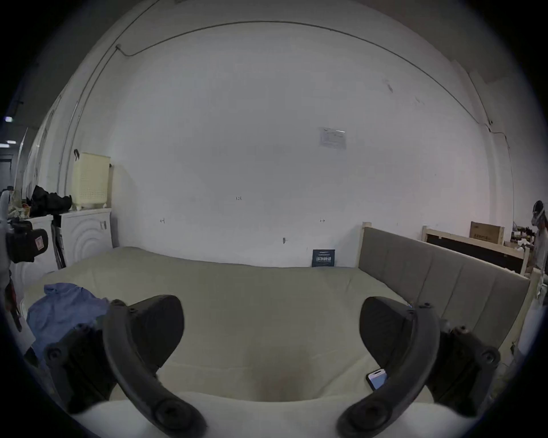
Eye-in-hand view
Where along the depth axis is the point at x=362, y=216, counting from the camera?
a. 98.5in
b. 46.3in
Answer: b. 46.3in
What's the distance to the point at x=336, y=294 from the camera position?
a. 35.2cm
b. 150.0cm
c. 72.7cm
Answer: c. 72.7cm
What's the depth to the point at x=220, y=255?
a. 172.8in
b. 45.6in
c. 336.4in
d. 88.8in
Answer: b. 45.6in
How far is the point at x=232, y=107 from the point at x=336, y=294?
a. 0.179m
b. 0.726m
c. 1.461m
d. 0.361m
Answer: c. 1.461m
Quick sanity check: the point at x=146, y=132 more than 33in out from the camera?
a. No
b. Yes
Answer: b. Yes
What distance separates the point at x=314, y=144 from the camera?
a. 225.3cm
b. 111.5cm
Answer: b. 111.5cm
